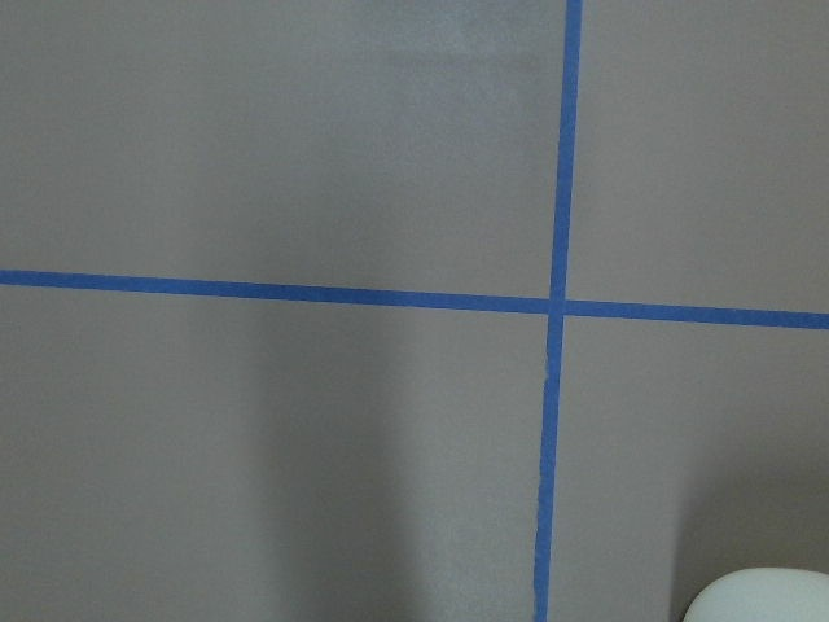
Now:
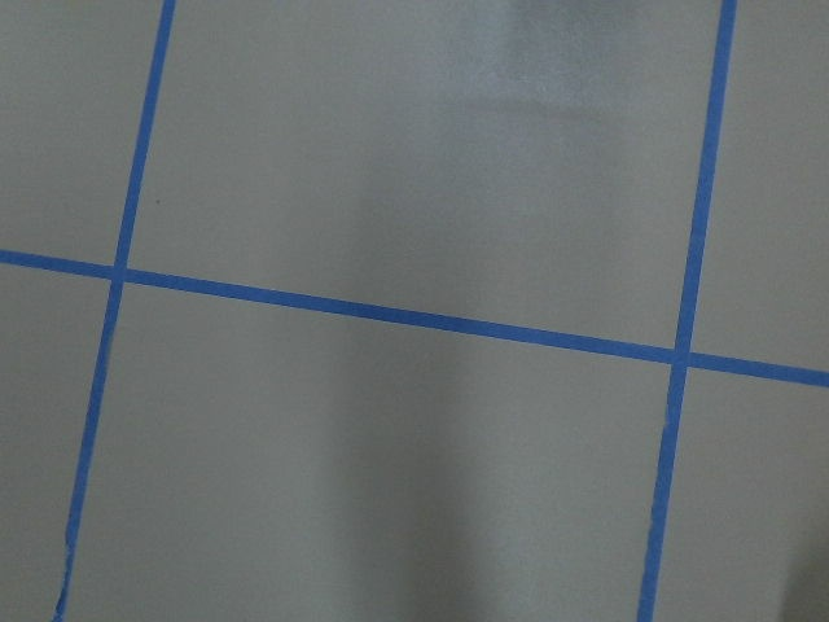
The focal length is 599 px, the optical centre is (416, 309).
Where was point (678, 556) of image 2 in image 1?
[569, 509]
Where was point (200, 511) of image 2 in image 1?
[71, 520]
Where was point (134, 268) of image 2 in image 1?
out of view
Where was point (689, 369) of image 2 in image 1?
[566, 318]
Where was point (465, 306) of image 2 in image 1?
[332, 274]
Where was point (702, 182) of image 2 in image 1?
[565, 122]
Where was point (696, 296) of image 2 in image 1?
[567, 242]
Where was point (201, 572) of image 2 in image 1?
[79, 583]
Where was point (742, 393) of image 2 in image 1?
[621, 337]
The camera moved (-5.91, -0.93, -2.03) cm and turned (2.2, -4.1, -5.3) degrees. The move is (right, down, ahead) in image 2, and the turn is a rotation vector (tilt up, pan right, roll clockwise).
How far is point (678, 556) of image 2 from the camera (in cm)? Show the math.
In image 1: (569, 509)
Lens distortion: small
Corrected for the turn = (569, 509) rotated by (-2.2, 4.1, 5.3) degrees = (597, 555)
Disparity in x = 597 - 678 = -81 px
Pixels from centre = 597 - 416 = 181 px
Depth = (focal length × move right - pixels from centre × move ahead) / disparity = (599 × (-5.91) - 181 × (-2.03)) / (-81) = (-3540.09 - (-367.43)) / (-81) = -3172.66 / (-81) = 39.2 cm
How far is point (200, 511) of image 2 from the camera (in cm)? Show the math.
In image 1: (71, 520)
Lens distortion: small
Corrected for the turn = (71, 520) rotated by (-2.2, 4.1, 5.3) degrees = (104, 507)
Disparity in x = 104 - 200 = -96 px
Pixels from centre = 104 - 416 = -312 px
Depth = (focal length × move right - pixels from centre × move ahead) / disparity = (599 × (-5.91) - (-312) × (-2.03)) / (-96) = (-3540.09 - 633.36) / (-96) = -4173.45 / (-96) = 43.5 cm
